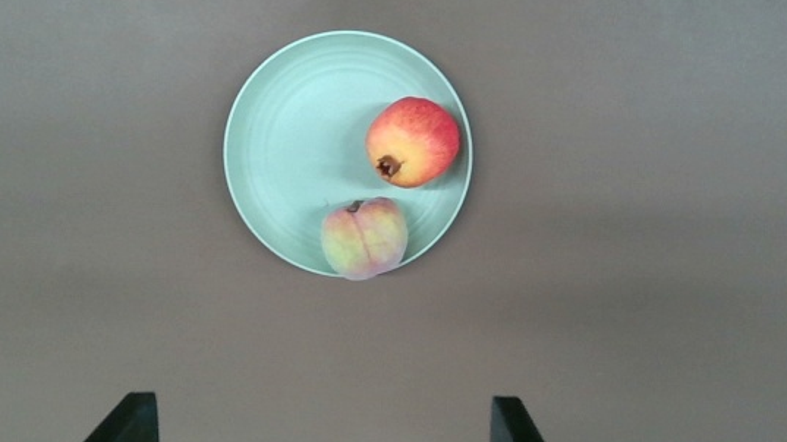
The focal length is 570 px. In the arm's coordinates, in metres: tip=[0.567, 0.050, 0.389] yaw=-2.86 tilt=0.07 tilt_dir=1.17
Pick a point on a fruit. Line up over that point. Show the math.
Fruit: pixel (365, 236)
Spot straight below the gripper: (368, 205)
Error right in the image ≈ -0.002 m
Error up in the image ≈ -0.023 m
Image right, in the arm's axes = (cos(yaw), sin(yaw)) = (cos(-2.86), sin(-2.86)) = (-0.961, -0.278)
Image up, in the arm's axes = (-sin(yaw), cos(yaw)) = (0.278, -0.961)
Move = error right × image right + error up × image up = -0.002 × (-0.961, -0.278) + (-0.023) × (0.278, -0.961) = (-0.004, 0.023) m
New position = tip + move = (0.567, 0.050) + (-0.004, 0.023) = (0.563, 0.073) m
Length of the move = √((-0.004)² + 0.023²) = 0.023 m
Already lined up (within 0.02 m)? 0.023 ≥ 0.02, so no
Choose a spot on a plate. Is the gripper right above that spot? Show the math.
Plate: pixel (296, 164)
Spot straight below the gripper: (368, 205)
Error right in the image ≈ -0.069 m
Error up in the image ≈ 0.031 m
Image right, in the arm's axes = (cos(yaw), sin(yaw)) = (cos(-2.86), sin(-2.86)) = (-0.961, -0.278)
Image up, in the arm's axes = (-sin(yaw), cos(yaw)) = (0.278, -0.961)
Move = error right × image right + error up × image up = -0.069 × (-0.961, -0.278) + 0.031 × (0.278, -0.961) = (0.075, -0.011) m
New position = tip + move = (0.567, 0.050) + (0.075, -0.011) = (0.642, 0.039) m
Length of the move = √(0.075² + (-0.011)²) = 0.076 m
Lined up (within 0.02 m)? 0.076 ≥ 0.02, so no
